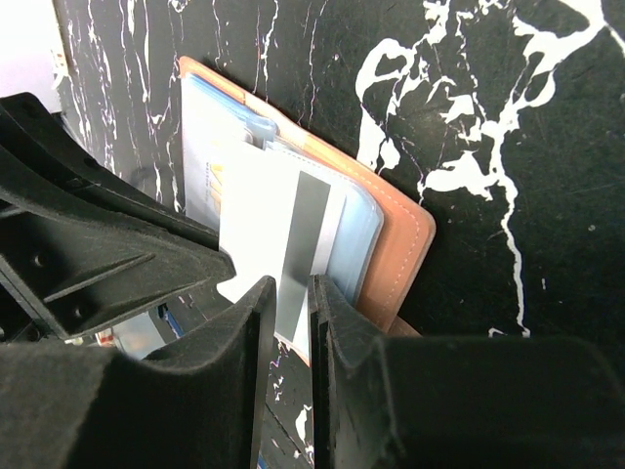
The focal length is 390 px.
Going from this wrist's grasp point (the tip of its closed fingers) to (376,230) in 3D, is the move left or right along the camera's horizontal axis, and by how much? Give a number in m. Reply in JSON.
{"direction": "right", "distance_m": 0.028}

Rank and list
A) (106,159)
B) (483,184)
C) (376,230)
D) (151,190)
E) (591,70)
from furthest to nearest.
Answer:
(106,159)
(151,190)
(376,230)
(483,184)
(591,70)

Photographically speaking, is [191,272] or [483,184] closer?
[483,184]

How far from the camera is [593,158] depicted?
0.248 ft

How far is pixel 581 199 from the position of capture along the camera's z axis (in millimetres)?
79

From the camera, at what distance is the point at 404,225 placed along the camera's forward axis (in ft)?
0.373

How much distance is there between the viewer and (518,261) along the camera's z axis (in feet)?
0.304

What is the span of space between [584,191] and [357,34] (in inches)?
2.91

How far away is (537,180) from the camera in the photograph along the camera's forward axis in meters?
0.084

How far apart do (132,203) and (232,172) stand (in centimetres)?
5.2

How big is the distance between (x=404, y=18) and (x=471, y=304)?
7.8 cm

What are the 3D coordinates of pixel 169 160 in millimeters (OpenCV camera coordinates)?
(-98, -53, 260)

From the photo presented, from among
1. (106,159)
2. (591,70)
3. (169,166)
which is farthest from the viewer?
(106,159)

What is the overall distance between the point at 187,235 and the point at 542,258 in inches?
5.67

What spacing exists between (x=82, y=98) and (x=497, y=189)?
46.9 centimetres

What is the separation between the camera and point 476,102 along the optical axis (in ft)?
0.296

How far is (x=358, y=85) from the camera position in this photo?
4.58 inches

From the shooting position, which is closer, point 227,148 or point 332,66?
point 332,66

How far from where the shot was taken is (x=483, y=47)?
0.086m

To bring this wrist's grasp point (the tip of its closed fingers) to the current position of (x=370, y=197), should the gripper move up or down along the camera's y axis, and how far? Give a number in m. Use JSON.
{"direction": "up", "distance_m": 0.029}

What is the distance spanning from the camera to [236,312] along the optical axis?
101 mm

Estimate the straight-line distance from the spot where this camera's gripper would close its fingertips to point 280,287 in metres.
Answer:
0.019

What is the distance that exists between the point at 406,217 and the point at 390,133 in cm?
2.5

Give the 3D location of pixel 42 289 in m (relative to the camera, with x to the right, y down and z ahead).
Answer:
(-0.115, 0.022, 0.162)

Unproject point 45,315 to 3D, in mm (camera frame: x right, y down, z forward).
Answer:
(-117, 33, 165)

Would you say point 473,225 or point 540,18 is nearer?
point 540,18

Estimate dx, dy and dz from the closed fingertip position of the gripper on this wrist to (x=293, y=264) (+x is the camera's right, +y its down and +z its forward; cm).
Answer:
(0.0, -0.6, 0.6)
